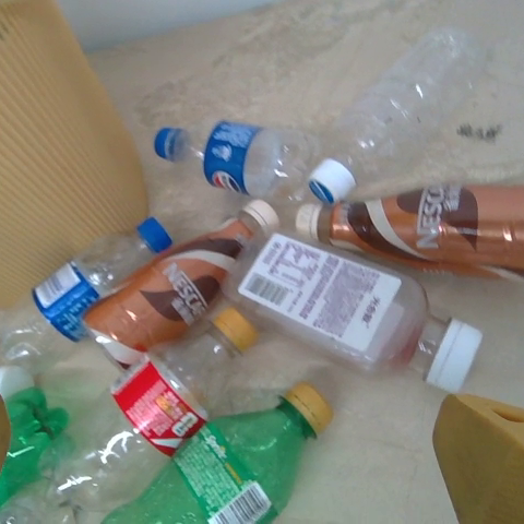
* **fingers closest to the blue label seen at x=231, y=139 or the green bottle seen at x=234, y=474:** green bottle
